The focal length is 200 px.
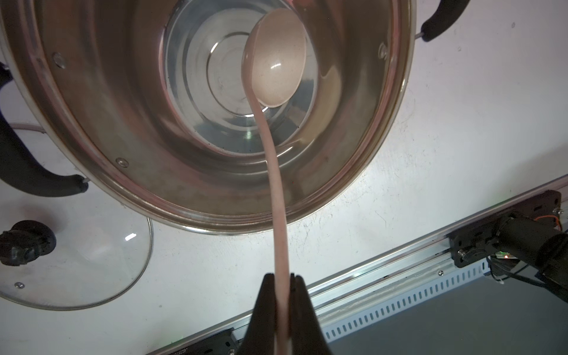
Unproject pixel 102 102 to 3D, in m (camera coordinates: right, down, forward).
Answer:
(-0.150, -0.055, 0.163)

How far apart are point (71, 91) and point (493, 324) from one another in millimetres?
747

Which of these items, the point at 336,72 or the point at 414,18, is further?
the point at 336,72

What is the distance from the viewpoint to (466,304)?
0.39 meters

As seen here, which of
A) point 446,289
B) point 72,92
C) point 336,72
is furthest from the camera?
point 446,289

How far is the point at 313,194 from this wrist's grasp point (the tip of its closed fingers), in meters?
0.10

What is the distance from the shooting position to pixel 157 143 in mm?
199

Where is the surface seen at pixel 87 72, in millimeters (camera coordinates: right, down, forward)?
(-154, -75, 154)

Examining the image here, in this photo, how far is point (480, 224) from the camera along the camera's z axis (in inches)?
13.28

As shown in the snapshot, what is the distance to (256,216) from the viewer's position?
181 mm

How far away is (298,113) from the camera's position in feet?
0.88

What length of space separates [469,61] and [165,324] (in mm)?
593

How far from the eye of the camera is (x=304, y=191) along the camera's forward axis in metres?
0.20

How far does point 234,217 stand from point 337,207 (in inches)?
7.29

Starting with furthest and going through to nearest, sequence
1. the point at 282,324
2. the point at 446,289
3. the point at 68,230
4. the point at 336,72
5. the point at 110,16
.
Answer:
the point at 446,289
the point at 68,230
the point at 336,72
the point at 110,16
the point at 282,324

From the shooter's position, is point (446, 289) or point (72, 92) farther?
point (446, 289)

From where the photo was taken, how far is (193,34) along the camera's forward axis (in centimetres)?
22.4

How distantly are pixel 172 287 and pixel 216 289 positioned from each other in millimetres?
68

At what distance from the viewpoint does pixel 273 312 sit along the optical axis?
7.2cm

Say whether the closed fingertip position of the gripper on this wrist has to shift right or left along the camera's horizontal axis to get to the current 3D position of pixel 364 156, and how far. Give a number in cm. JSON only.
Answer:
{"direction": "right", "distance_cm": 7.0}

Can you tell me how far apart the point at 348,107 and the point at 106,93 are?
0.23 metres

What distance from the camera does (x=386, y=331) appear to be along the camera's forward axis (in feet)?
1.27

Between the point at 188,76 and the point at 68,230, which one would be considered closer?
the point at 188,76

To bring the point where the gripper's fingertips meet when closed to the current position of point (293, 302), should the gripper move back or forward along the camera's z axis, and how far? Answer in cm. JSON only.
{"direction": "back", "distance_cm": 1.9}

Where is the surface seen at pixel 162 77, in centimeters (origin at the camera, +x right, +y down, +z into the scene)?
(-13.8, -10.2, 22.3)

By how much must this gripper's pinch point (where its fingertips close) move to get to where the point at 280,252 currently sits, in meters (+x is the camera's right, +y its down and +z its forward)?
(-0.003, -0.013, 0.007)

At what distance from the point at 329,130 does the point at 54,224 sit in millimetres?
376
